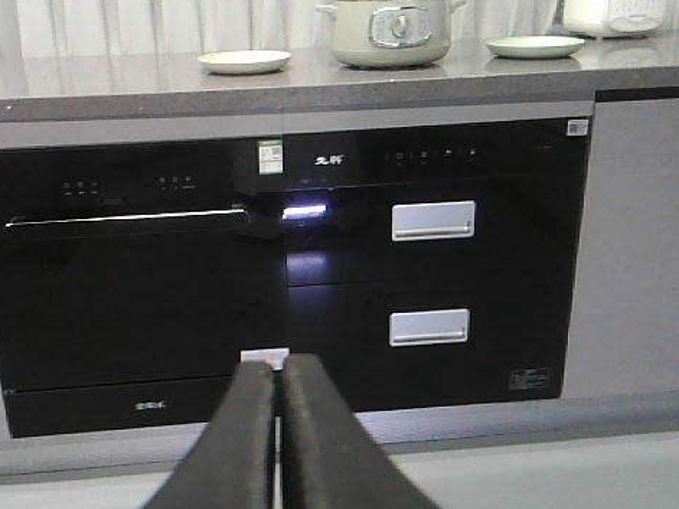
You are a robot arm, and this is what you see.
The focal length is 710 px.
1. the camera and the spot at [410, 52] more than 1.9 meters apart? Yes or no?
no
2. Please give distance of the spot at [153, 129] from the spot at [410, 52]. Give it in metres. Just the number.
0.51
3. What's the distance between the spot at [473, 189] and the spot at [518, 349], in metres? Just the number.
0.39
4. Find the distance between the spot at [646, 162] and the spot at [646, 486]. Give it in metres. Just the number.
0.65
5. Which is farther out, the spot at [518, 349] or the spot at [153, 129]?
spot at [518, 349]
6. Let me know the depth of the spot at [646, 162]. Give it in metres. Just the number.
1.45
